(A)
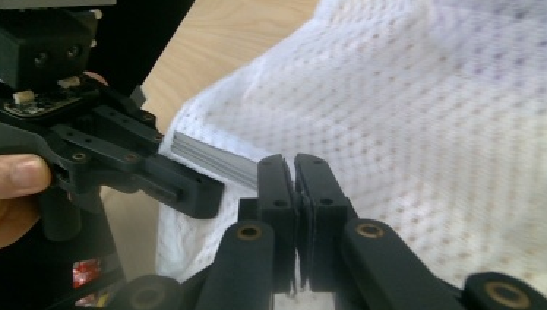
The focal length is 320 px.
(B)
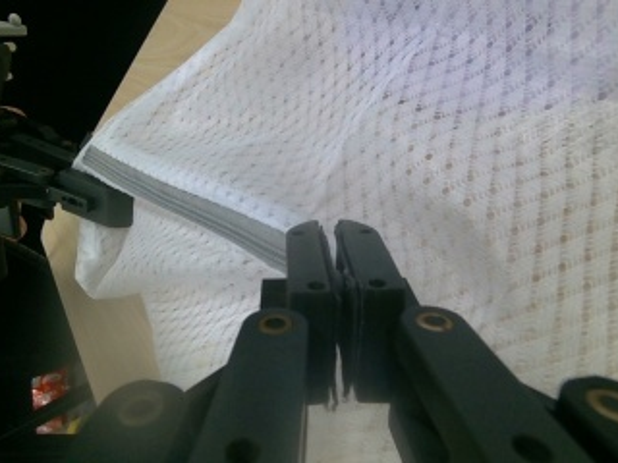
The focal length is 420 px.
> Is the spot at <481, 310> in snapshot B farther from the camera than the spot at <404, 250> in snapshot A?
Yep.
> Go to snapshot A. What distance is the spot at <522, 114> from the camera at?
0.117 meters.
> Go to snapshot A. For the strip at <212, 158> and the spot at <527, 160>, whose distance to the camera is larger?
The strip at <212, 158>.
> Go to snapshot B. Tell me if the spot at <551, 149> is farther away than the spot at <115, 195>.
Nope.
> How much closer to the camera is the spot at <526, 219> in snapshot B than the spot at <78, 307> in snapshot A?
1.109 meters.
